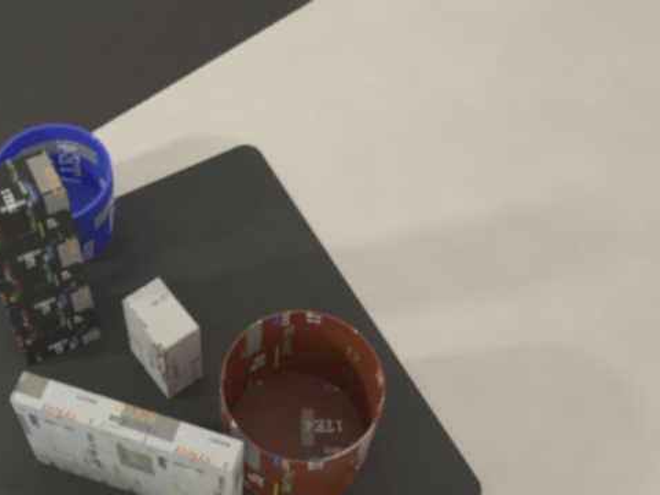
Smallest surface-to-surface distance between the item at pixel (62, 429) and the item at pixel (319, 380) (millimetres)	5
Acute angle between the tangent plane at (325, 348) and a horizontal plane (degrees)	89
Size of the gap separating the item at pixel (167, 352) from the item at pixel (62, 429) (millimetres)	42
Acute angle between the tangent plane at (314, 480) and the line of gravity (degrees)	1
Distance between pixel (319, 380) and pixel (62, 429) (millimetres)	159
